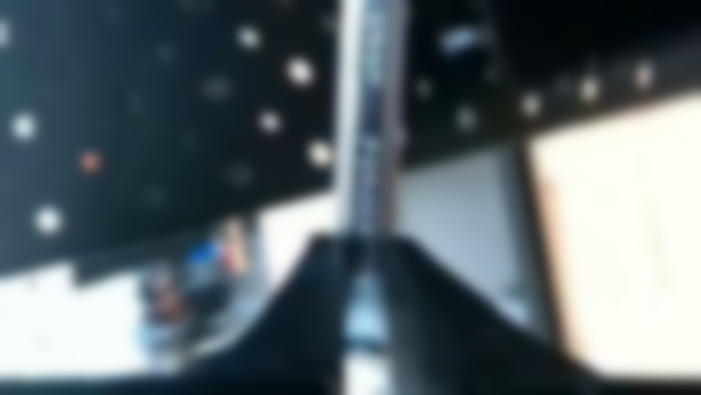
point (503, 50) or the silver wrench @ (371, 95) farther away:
Point (503, 50)
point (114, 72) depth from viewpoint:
14.0 centimeters
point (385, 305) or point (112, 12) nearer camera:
Point (385, 305)
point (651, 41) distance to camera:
11.4 centimeters
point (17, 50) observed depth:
13.4 centimeters
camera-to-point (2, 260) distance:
13.3 centimeters
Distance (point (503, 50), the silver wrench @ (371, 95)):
8.4 centimeters
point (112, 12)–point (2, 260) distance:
6.9 centimeters
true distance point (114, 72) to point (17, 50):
2.4 centimeters
